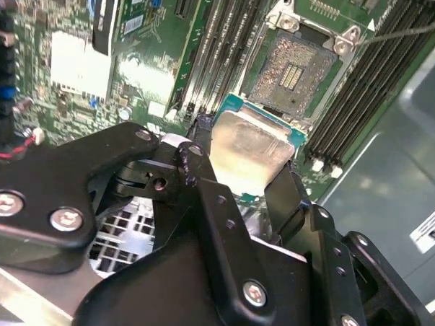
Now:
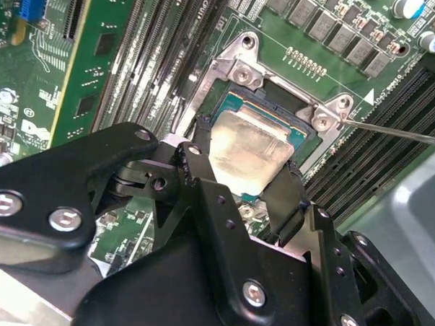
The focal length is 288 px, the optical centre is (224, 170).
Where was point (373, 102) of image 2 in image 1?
[374, 29]
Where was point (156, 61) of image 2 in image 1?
[230, 23]
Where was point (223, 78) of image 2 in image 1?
[273, 28]
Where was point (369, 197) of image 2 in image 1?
[381, 102]
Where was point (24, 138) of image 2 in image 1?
[141, 93]
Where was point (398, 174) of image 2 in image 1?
[401, 80]
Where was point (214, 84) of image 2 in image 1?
[267, 32]
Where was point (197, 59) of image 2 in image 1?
[256, 17]
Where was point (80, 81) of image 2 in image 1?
[193, 37]
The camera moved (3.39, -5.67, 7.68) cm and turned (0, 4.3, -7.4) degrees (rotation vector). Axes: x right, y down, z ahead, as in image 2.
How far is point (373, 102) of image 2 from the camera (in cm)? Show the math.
Match in image 1: (374, 29)
Lens distortion: small
Without the rotation = (374, 29) rotated by (0, -4.3, 7.4) degrees = (364, 53)
Disparity in y = 53 − 102 = -49 px
Pixels from centre = 53 − 170 = -117 px
Depth = (focal length × move down − pixels from centre × move ahead) ÷ disparity = (288 × (-5.67) − (-117) × 7.68) ÷ (-49) = (-1632.96 − (-898.56)) ÷ (-49) = -734.4 ÷ (-49) = 15.0 cm
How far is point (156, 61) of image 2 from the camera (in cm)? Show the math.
Match in image 1: (230, 23)
Lens distortion: small
Without the rotation = (230, 23) rotated by (0, -4.3, 7.4) degrees = (227, 24)
Disparity in x = 227 − 156 = 71 px
Pixels from centre = 227 − 224 = 3 px
Depth = (focal length × move right − pixels from centre × move ahead) ÷ disparity = (288 × 3.39 − 3 × 7.68) ÷ 71 = (976.32 − 23.04) ÷ 71 = 953.28 ÷ 71 = 13.4 cm
